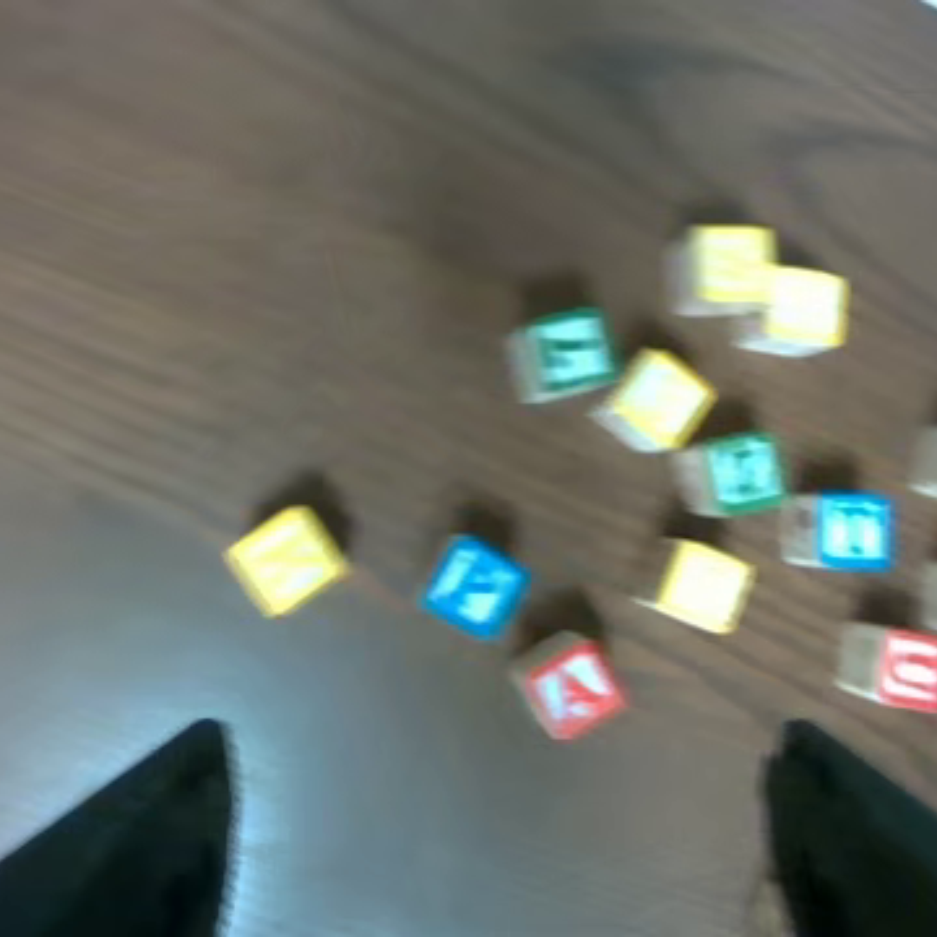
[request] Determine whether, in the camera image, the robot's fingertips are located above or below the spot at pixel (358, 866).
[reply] above
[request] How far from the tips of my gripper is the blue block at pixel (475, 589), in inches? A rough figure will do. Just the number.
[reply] 9
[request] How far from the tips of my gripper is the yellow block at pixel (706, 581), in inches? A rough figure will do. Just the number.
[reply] 10
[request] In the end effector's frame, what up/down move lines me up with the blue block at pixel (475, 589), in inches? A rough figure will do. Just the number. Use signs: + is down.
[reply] 4
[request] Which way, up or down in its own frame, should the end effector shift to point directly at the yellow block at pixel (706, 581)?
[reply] down
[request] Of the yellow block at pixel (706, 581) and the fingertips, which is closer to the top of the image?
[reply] the yellow block at pixel (706, 581)
